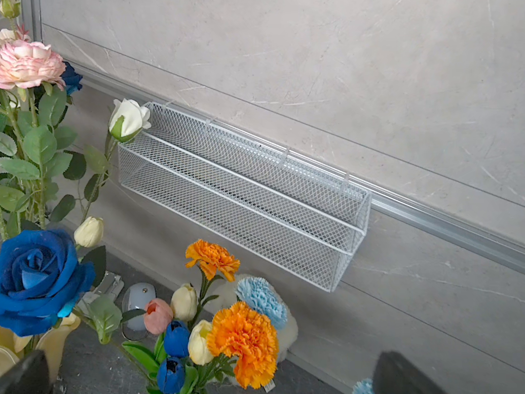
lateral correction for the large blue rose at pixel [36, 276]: left
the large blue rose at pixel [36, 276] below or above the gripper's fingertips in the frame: above
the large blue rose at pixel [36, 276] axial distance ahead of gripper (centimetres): 11.2
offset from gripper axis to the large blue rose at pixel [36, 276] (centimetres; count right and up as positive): [-12.8, -7.3]
